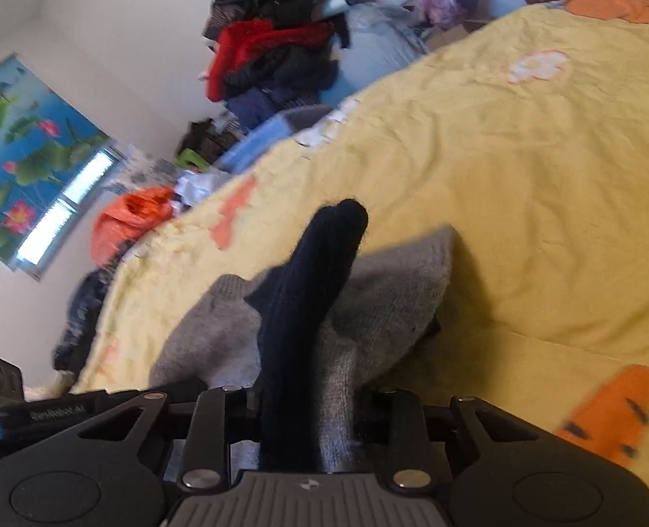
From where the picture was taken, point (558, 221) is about 6 in away.
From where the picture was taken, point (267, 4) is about 54 in away.
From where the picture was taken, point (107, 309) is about 28 in away.
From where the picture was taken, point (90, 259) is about 79 in away.
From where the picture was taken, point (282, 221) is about 15 in away.
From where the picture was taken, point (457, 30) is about 52 in away.
